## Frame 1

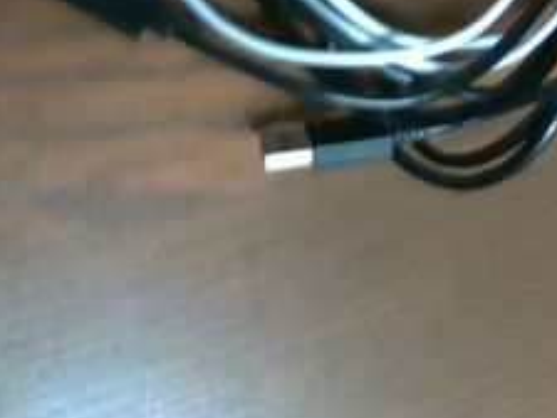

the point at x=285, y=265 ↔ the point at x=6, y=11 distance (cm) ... 9.5
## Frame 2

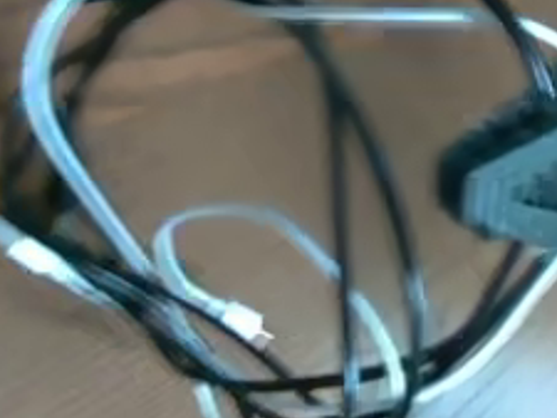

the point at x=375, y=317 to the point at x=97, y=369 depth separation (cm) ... 10.2
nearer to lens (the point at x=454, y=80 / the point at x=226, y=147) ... point at x=226, y=147
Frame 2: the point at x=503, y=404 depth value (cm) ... 58.1
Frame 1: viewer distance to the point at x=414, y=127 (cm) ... 22.3
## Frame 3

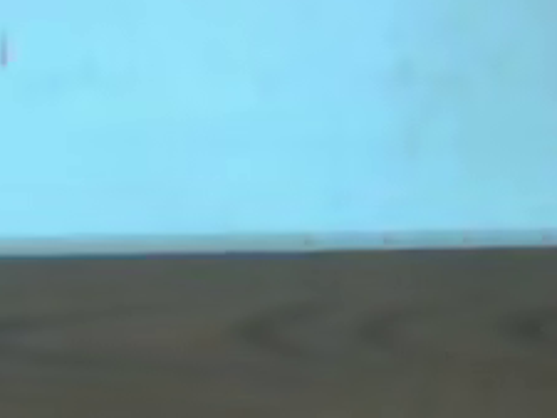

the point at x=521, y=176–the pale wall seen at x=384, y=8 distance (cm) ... 17.6
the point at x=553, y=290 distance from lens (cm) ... 60.6
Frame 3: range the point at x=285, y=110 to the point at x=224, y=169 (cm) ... 6.9
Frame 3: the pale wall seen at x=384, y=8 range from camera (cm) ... 55.6
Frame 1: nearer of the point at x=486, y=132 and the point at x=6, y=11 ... point at x=6, y=11
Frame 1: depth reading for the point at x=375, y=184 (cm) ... 23.3
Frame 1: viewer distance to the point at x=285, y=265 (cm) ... 22.8
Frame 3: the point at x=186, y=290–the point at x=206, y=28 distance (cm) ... 19.8
